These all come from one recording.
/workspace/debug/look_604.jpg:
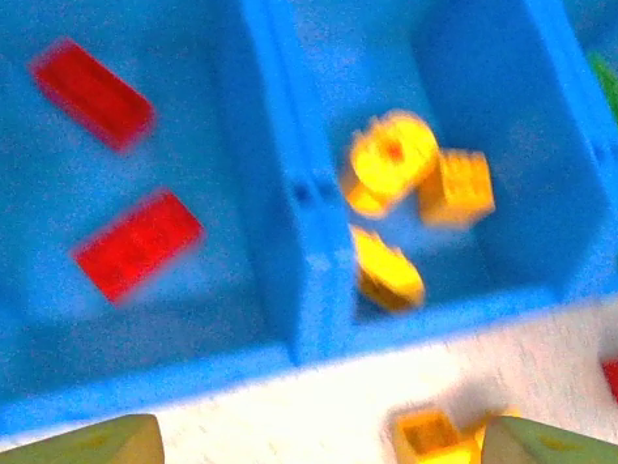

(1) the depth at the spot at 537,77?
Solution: I'd estimate 28 cm.
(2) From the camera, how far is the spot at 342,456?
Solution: Estimated at 28 cm.
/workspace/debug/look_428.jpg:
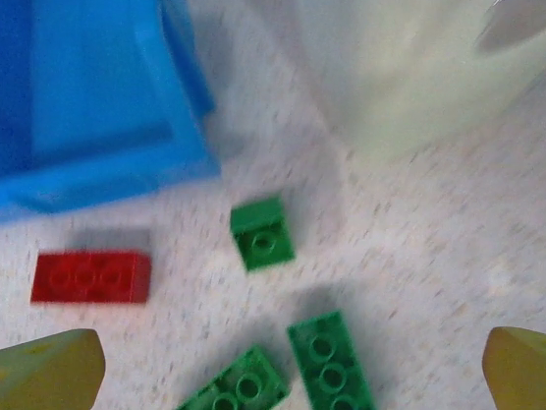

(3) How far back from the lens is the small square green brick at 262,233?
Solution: It's 22 cm away.
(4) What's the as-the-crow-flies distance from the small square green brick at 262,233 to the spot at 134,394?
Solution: ~12 cm
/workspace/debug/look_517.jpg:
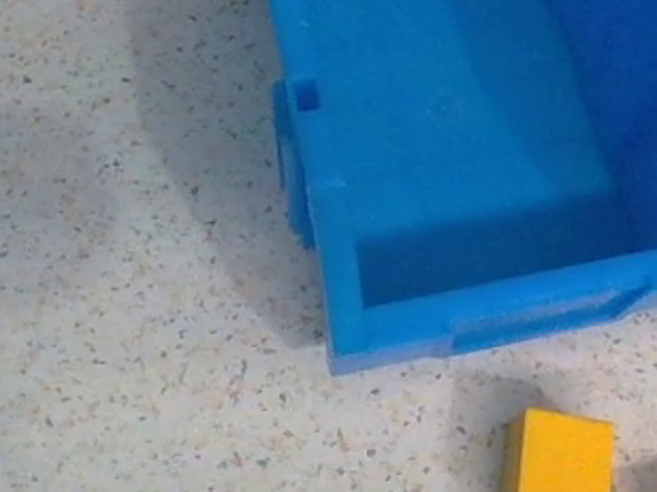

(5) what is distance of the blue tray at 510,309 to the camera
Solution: Depth: 28 cm.
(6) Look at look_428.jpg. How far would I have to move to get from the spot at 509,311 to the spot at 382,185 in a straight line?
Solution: 10 cm
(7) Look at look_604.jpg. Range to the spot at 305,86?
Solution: Somewhere near 21 cm.
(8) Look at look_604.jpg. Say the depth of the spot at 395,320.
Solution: It's roughly 23 cm from the lens.
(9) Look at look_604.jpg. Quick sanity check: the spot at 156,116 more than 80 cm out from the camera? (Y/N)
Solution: N
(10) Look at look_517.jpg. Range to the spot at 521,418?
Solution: It's 30 cm away.
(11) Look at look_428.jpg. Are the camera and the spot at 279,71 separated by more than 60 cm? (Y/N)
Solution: N
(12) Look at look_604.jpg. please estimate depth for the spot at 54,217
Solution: Roughly 29 cm from the viewpoint.
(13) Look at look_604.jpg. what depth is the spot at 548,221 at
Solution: Estimated at 28 cm.
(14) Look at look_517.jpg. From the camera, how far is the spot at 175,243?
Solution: 35 cm, roughly.
